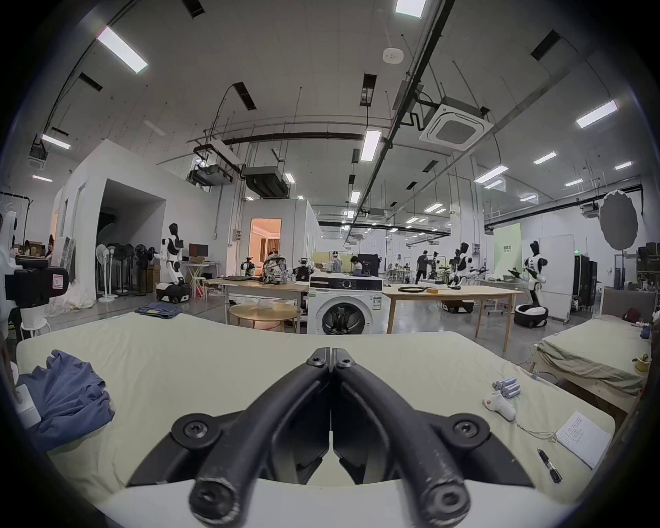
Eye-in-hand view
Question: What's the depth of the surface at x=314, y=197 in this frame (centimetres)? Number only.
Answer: 922.8

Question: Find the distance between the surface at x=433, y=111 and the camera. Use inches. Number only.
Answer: 87.3

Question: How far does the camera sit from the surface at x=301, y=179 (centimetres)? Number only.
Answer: 887.5

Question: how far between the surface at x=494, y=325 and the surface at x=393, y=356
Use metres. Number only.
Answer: 3.341

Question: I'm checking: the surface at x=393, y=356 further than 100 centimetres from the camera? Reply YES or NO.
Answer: NO

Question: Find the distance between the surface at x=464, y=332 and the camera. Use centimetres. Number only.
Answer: 252.2

